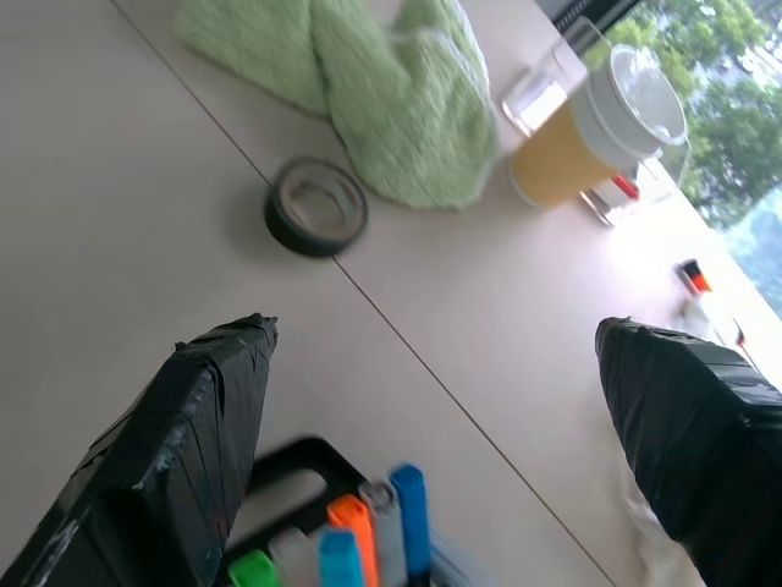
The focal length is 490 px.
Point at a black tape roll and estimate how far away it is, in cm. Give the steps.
Location: (315, 214)
Edges: (275, 182), (357, 237)
Apparent size = √((357 - 275)² + (237 - 182)²) = 99 px
True size ≈ 4.9 cm
Distance = focal length × true size / apparent size = 490 × 4.9 / 99 = 24.3 cm
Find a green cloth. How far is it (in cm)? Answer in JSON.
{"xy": [400, 91], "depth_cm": 26.6}
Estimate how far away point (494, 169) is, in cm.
35.3
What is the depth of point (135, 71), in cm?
24.0
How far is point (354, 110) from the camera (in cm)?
26.9
